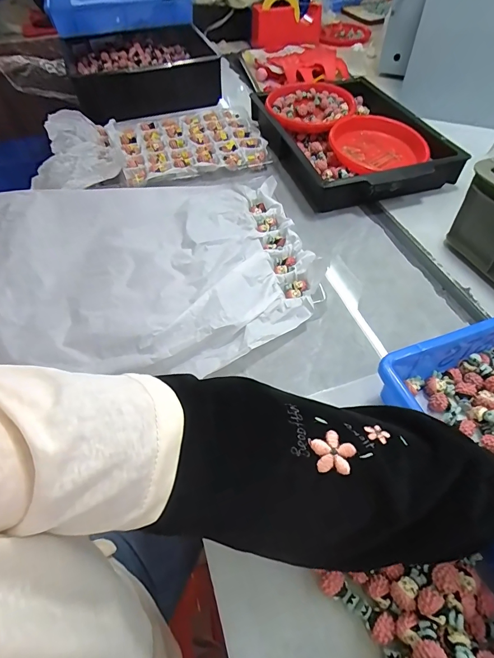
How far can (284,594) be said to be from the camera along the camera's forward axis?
29.1cm

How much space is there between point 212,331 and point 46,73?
1.534 metres

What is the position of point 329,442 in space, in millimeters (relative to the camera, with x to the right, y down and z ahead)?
(48, 67, 212)

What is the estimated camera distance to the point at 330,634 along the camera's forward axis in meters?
0.279

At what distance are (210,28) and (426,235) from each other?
104.6cm

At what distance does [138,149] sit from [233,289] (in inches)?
18.17

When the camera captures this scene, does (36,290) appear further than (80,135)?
No

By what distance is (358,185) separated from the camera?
58.7 centimetres

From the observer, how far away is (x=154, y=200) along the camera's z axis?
1.955ft

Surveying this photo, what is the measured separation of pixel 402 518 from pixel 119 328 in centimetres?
35.4

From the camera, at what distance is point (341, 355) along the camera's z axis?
1.463 ft

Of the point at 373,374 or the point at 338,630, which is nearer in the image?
the point at 338,630

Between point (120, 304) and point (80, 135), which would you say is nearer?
point (120, 304)

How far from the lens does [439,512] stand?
0.678ft

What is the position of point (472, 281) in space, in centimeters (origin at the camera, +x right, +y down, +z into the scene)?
(32.8, -7.0, 52.5)

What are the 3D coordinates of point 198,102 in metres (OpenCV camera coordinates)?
(-0.117, -0.548, 0.872)

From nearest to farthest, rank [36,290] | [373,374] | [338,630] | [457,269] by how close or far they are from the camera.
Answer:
[338,630], [373,374], [36,290], [457,269]

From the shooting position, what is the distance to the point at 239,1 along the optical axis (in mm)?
1155

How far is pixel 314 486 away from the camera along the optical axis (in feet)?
0.687

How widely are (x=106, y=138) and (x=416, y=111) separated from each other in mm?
717

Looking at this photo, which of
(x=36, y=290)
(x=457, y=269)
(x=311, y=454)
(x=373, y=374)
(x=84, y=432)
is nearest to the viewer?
(x=84, y=432)

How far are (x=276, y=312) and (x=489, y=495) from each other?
29.5 cm

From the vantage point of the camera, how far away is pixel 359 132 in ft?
2.305
